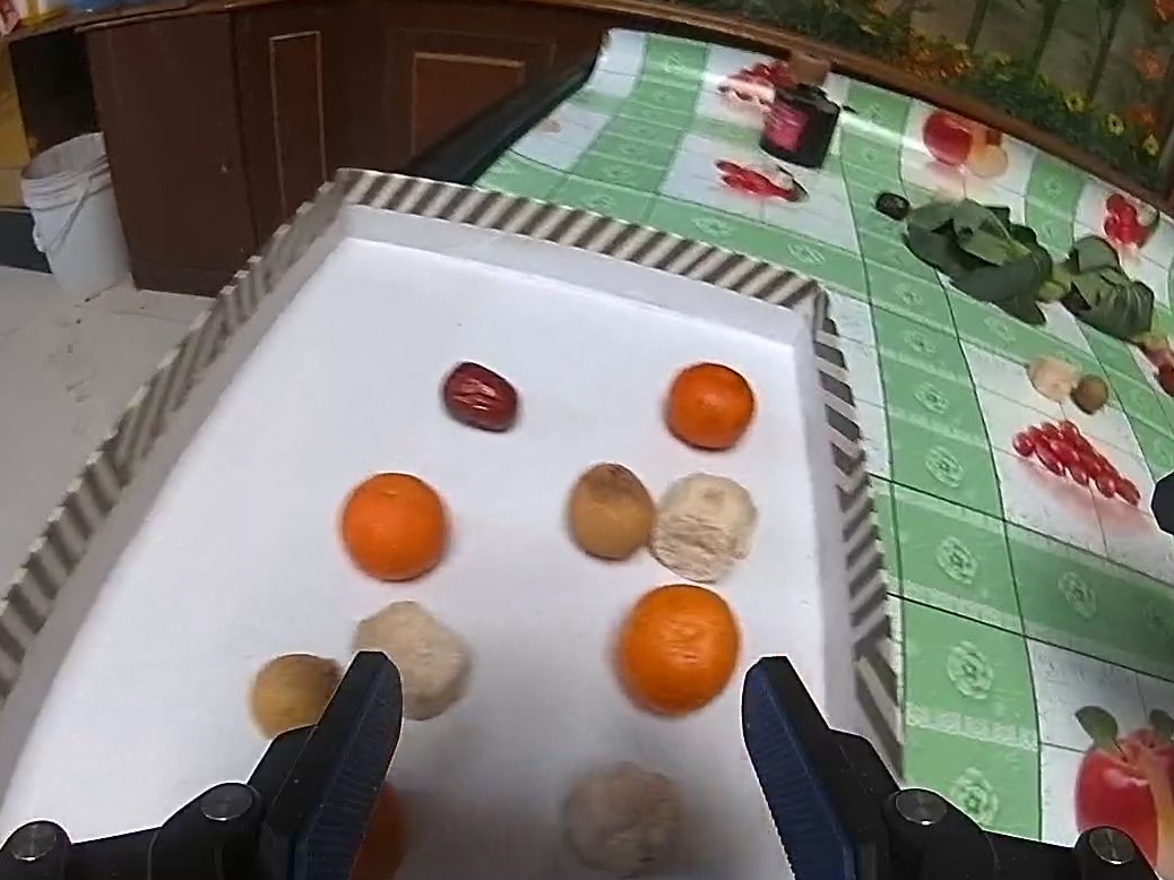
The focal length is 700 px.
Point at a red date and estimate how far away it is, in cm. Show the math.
Location: (480, 397)
Edges: (443, 380), (516, 417)
Apparent span = sqrt((516 - 443)^2 + (417 - 380)^2) = 82 px
Actual span: about 2.8 cm
Distance = focal length * actual span / apparent span = 700 * 2.8 / 82 = 23.9 cm
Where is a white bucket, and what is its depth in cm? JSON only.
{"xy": [76, 213], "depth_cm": 131.1}
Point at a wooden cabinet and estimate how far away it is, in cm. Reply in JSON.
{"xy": [308, 94], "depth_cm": 119.6}
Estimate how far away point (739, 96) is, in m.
0.558
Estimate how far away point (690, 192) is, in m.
0.420
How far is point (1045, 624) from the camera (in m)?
0.230
